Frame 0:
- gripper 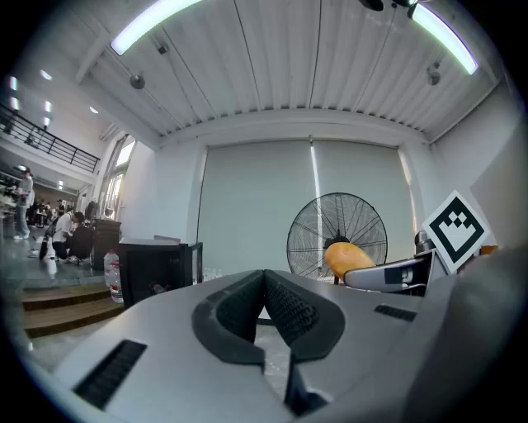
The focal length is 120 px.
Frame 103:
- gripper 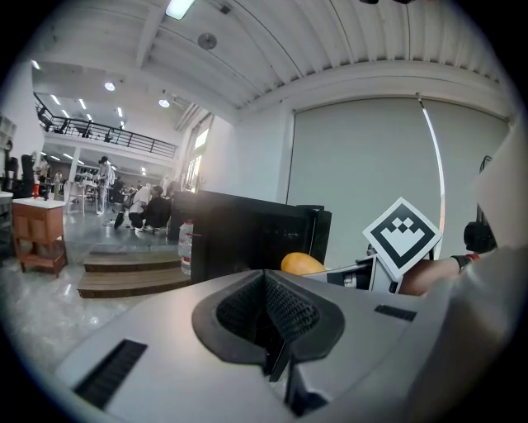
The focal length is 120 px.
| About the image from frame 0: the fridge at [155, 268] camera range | 2.3 ft |
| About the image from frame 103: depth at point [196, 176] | 12.9 ft |
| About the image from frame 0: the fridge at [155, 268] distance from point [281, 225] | 5.0 ft |
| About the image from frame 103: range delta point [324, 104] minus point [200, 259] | 3.8 ft |
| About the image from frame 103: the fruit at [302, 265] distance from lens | 0.7 ft |
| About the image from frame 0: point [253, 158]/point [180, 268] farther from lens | point [253, 158] |
